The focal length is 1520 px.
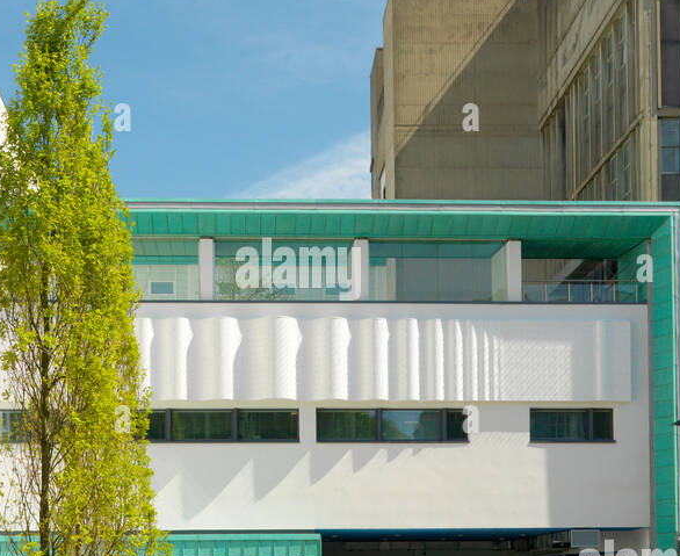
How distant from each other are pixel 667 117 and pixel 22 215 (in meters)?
33.3

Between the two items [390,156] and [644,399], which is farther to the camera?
[390,156]

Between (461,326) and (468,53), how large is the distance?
30.9 metres

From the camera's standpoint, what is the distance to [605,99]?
171 feet

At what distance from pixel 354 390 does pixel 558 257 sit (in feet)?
24.0

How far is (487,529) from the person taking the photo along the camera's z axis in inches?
1499

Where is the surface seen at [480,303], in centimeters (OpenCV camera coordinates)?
(350, 64, 3798)

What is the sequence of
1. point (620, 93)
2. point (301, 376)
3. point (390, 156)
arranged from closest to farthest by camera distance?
point (301, 376) < point (620, 93) < point (390, 156)

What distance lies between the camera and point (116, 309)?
59.5 feet

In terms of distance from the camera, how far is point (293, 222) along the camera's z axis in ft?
124

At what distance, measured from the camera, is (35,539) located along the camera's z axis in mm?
17065

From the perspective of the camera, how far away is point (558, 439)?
38.2 m

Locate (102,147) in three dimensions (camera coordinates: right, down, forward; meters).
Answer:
(-2.76, -1.51, 17.69)

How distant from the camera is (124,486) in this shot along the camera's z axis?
63.1ft

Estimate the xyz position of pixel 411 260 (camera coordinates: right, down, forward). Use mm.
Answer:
(1785, -432, 38313)

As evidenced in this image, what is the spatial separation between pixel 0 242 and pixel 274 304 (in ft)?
69.5

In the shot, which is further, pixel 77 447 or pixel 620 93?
pixel 620 93

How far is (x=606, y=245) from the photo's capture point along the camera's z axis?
40.4 metres

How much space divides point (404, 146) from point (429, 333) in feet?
100

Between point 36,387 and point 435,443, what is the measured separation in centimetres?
2235

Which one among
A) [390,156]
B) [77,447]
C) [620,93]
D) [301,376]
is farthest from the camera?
[390,156]

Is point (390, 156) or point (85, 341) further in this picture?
point (390, 156)

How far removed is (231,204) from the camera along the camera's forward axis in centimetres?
3723
